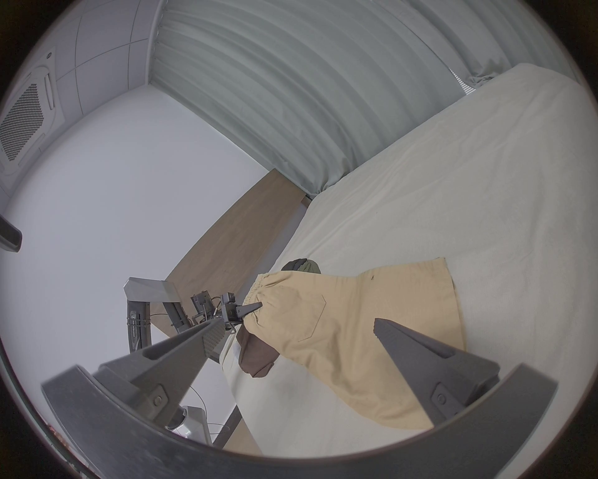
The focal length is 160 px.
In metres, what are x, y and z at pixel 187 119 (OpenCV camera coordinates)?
(-1.080, -1.176, 1.148)

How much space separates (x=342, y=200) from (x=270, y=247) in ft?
1.968

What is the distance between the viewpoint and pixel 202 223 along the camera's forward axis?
1.004 meters

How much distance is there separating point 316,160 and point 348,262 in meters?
1.031

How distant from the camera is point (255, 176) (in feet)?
4.446

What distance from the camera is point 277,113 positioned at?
1.032 meters

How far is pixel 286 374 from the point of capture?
1.103ft

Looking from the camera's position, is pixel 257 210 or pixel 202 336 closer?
pixel 202 336

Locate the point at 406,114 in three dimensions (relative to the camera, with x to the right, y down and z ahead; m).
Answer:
(0.656, -0.761, 0.703)

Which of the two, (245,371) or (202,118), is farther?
(202,118)

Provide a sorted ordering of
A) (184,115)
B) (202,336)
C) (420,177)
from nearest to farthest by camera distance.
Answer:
(202,336), (420,177), (184,115)

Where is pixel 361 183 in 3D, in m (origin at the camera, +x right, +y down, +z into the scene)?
(0.342, -0.304, 0.813)

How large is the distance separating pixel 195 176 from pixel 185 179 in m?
0.087

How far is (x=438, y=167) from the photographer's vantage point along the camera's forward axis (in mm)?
372

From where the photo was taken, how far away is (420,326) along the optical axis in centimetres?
17.7

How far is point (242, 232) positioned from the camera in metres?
1.091

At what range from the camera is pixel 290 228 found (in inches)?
51.27

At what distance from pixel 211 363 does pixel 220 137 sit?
5.924ft

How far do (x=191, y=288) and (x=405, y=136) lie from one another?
155.9cm

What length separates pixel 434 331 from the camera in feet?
0.512

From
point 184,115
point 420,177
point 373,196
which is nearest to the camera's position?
point 420,177

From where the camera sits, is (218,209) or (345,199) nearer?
(345,199)

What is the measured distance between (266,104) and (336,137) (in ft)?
1.960
